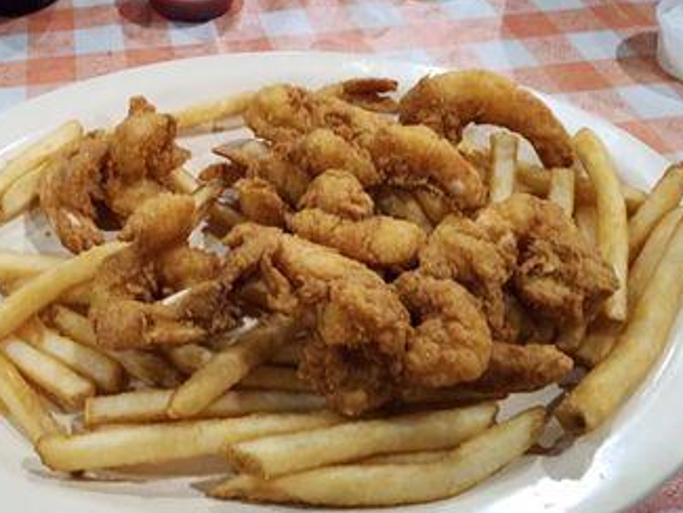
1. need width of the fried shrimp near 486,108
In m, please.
0.029m.
